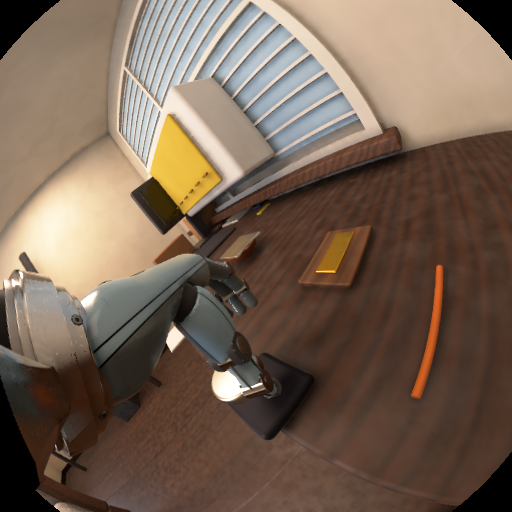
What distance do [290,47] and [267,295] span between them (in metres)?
0.781

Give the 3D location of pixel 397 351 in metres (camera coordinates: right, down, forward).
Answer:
(0.139, 0.094, 0.139)

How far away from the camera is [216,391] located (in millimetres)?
154

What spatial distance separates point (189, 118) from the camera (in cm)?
57.8

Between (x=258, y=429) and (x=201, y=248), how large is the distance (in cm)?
101.3

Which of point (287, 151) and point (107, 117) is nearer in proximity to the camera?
point (287, 151)

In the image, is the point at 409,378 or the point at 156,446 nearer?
the point at 409,378

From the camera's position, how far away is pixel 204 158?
68.2 cm

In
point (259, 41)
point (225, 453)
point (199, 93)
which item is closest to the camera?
point (259, 41)

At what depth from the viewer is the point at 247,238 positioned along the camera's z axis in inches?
22.65

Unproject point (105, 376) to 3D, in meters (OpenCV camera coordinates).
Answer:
(-0.045, 0.036, 0.038)

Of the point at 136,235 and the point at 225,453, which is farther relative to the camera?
the point at 136,235

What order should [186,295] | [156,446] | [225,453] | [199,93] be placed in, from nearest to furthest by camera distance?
[186,295]
[199,93]
[225,453]
[156,446]

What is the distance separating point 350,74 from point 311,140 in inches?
12.24

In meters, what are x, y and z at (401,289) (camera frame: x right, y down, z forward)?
(0.176, 0.041, 0.187)

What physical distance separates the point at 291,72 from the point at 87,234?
2376mm

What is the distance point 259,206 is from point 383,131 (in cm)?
72.5

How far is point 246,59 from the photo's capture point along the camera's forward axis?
475 mm

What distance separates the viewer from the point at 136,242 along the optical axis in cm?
197.0

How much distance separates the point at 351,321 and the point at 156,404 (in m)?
2.053

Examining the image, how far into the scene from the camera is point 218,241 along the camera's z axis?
928 mm

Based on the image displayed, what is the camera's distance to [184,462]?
684mm

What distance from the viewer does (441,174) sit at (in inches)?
10.11
